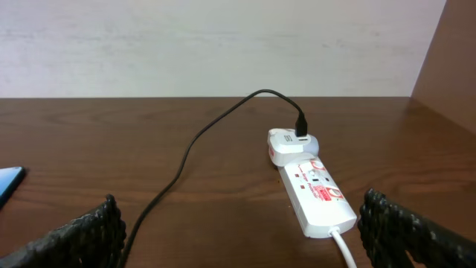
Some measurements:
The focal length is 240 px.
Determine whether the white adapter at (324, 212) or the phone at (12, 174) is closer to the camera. Looks like the white adapter.
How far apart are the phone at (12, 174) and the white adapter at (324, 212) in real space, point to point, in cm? Just about 42.6 cm.
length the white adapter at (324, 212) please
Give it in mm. It's about 153 mm long.
